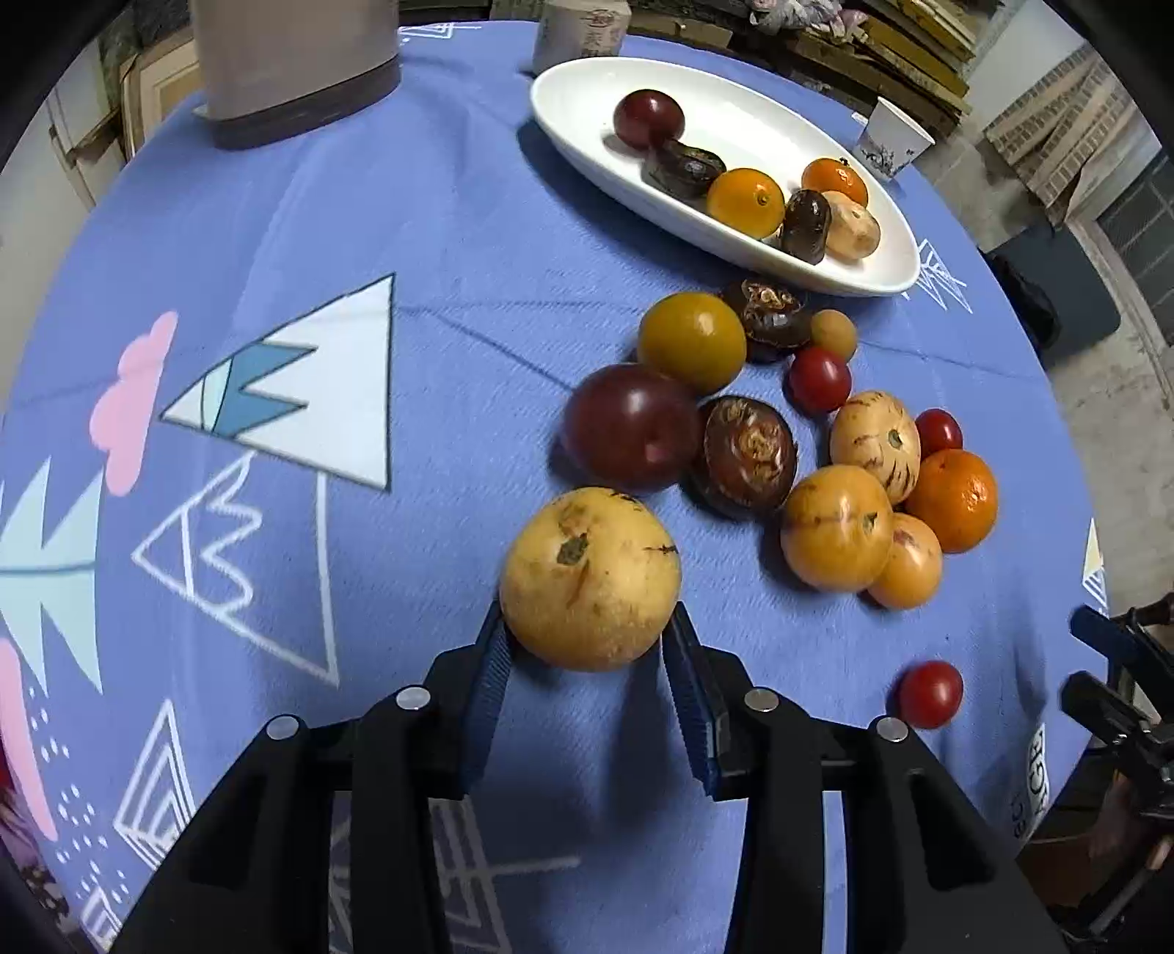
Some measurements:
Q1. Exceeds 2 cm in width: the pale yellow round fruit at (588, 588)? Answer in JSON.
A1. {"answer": true}

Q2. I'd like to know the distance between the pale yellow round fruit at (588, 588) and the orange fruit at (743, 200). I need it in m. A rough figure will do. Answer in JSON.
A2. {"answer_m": 0.18}

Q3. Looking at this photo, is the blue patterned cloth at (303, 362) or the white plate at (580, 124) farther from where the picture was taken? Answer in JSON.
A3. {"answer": "white plate"}

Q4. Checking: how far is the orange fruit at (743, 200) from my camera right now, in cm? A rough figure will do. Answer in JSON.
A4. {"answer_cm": 16}

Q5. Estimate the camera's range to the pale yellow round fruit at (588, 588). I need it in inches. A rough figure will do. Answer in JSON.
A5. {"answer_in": 4}

